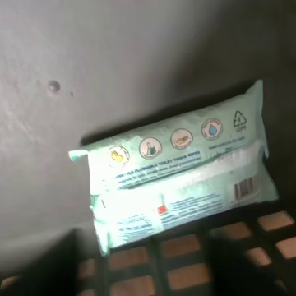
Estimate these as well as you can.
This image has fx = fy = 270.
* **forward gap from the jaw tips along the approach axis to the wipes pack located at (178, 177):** 0.063 meters
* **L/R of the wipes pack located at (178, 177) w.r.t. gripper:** right
